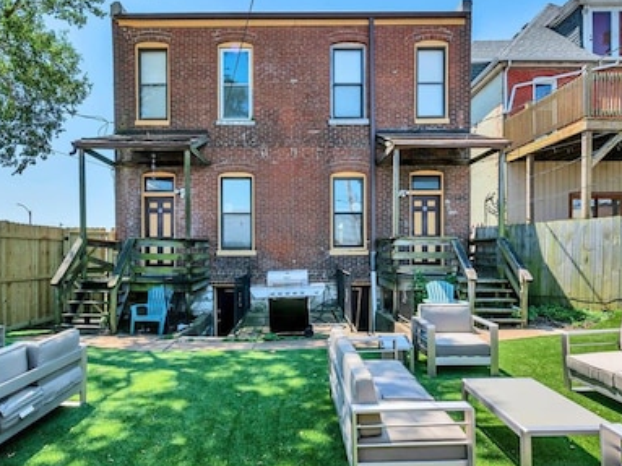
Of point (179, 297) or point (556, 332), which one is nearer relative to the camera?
point (556, 332)

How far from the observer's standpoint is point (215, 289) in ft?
40.5

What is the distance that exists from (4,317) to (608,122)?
15005mm

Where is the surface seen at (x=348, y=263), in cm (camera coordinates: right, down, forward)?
(100, 88, 1248)

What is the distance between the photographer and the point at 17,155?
45.3 feet

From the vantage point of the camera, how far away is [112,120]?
12593 millimetres

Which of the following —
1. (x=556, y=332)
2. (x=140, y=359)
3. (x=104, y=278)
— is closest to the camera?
(x=140, y=359)

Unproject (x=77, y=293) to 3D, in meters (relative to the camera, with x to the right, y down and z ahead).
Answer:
(-5.24, 1.36, 9.83)

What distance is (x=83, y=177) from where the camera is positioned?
1021 cm

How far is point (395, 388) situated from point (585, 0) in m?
18.0

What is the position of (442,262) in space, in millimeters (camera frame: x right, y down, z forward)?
(3006, 703, 10574)

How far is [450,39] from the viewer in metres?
13.1

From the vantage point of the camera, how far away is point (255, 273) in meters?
12.4

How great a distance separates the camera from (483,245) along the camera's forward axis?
11.9m

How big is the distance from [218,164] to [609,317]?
9.78 meters

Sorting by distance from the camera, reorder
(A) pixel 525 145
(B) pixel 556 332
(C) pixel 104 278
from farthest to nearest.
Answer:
1. (A) pixel 525 145
2. (C) pixel 104 278
3. (B) pixel 556 332

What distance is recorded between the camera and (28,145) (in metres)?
13.8

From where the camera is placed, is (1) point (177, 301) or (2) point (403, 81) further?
(2) point (403, 81)

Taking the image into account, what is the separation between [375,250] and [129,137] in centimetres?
721

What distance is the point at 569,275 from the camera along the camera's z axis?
1072 centimetres

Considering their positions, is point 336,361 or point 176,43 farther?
point 176,43

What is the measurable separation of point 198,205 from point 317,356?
6.87m

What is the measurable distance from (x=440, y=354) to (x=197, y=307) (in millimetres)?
7351
